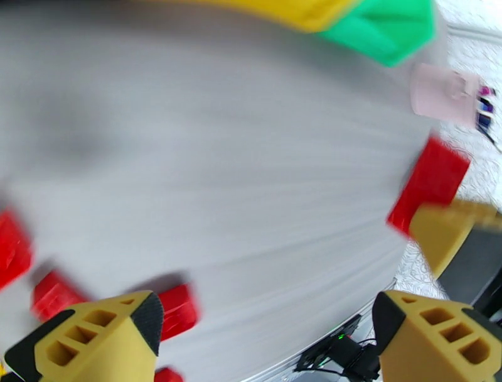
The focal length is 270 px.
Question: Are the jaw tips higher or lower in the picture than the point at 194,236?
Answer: lower

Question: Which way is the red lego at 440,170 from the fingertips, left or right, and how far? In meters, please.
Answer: right: 0.100 m

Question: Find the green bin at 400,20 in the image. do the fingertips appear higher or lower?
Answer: lower

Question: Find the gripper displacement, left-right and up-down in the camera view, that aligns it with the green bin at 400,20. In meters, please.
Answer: right: 0.140 m; up: 0.142 m

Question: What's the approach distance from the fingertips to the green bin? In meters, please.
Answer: 0.189 m

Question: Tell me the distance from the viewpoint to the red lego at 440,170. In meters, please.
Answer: 0.121 m

